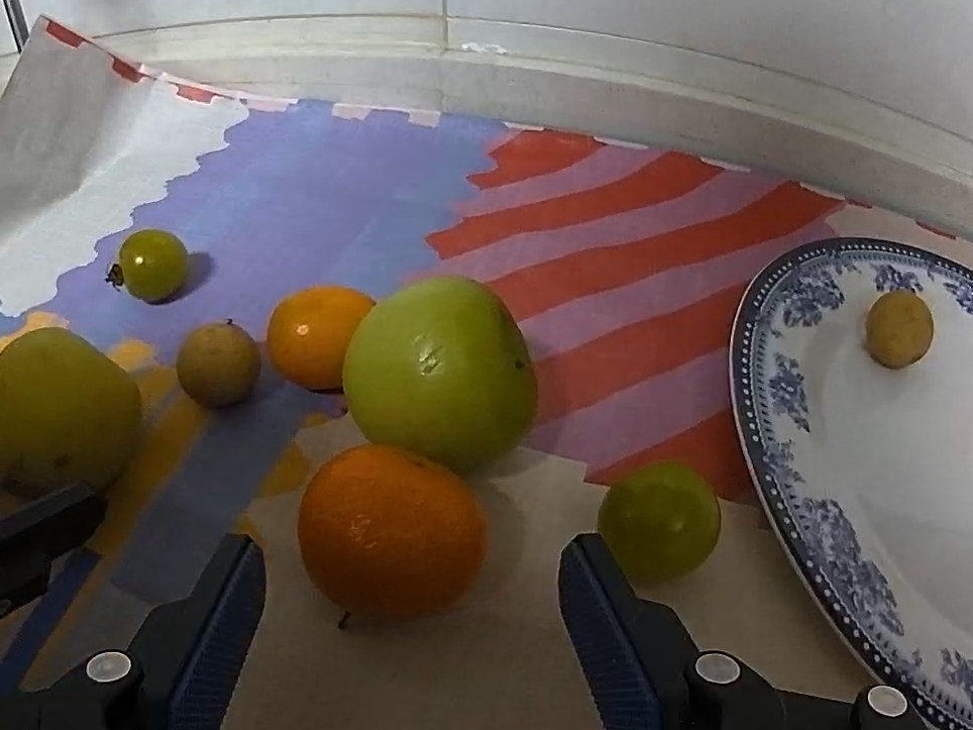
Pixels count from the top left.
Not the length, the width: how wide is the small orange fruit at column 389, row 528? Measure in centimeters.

around 4.0 centimeters

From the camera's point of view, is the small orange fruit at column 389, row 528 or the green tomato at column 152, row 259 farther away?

the green tomato

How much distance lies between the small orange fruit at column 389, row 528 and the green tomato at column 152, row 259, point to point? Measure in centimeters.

around 15.1 centimeters

